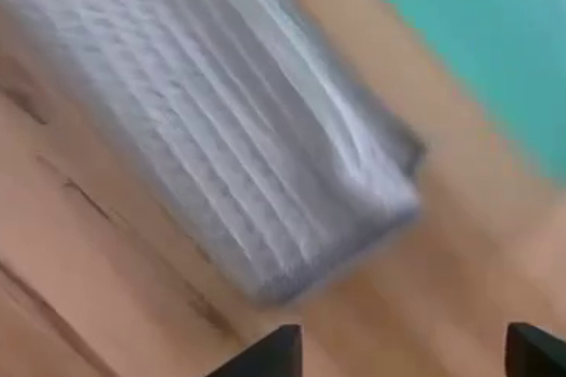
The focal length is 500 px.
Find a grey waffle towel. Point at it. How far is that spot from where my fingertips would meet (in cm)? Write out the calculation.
Where the fingertips would meet: at (409, 344), depth ≈ 10.9 cm
Grey waffle towel: at (272, 154), depth ≈ 18.6 cm
Ahead = object depth − fingertip depth = 18.6 − 10.9 = 7.7 cm
Right of the fingertips ≈ -4.3 cm
Down from the fingertips ≈ -5.7 cm
Straight-line distance = √(ahead² + right² + down²) = √(7.7² + (-4.3)² + (-5.7)²) = 10.5 cm
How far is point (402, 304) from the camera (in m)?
0.192
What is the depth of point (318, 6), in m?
0.199
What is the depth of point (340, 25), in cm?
20.0
